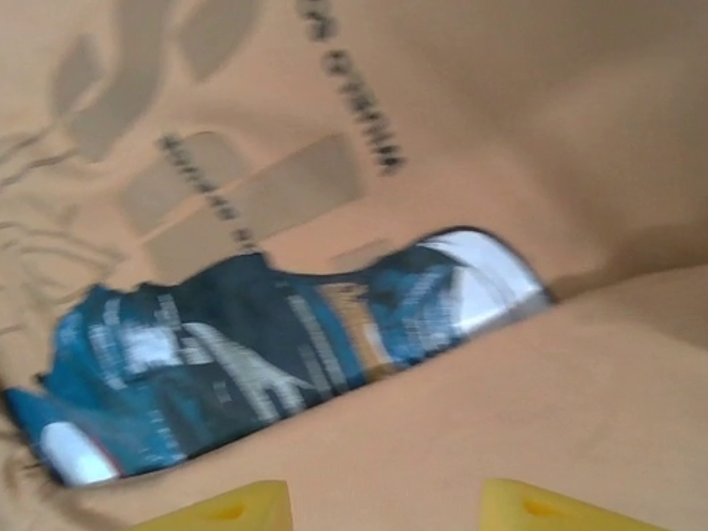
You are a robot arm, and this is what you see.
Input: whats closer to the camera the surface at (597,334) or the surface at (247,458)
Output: surface at (597,334)
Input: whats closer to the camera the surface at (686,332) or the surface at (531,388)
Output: surface at (686,332)
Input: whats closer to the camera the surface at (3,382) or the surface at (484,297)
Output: surface at (484,297)
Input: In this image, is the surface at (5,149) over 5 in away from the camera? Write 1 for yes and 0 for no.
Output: 1
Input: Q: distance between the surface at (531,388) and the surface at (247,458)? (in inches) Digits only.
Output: 4.9
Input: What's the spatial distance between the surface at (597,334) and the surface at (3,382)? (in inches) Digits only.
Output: 12.5
